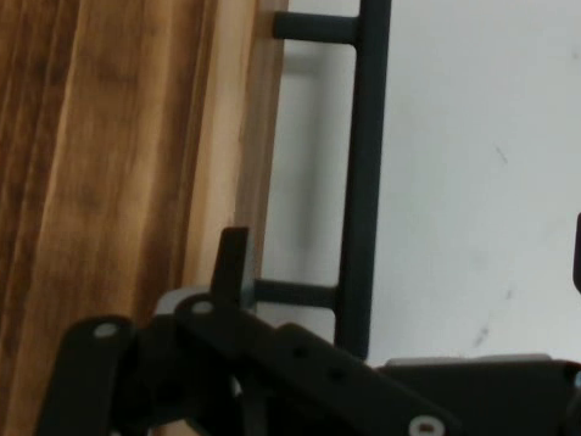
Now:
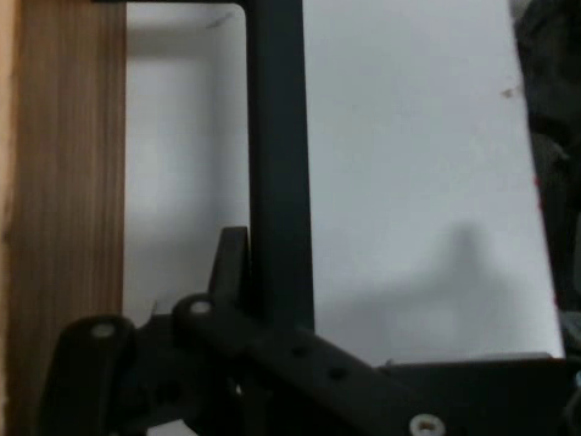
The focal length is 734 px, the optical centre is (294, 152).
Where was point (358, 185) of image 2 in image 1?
out of view
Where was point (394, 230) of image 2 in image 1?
out of view
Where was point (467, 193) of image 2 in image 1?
out of view
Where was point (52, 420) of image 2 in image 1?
on the gripper
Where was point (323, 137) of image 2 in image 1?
out of view
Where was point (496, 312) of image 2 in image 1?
out of view
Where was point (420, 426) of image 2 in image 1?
on the gripper
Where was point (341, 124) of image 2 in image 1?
out of view
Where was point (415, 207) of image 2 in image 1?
out of view
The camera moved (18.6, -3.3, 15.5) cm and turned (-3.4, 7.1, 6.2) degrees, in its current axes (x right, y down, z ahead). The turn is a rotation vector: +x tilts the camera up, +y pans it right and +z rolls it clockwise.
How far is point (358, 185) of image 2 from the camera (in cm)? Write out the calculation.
Same point in image 1: out of view, so can't triangulate
Depth by eye ~ 24.9 cm
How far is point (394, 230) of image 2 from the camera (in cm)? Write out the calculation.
Same point in image 1: out of view, so can't triangulate
Depth by eye ~ 24.6 cm
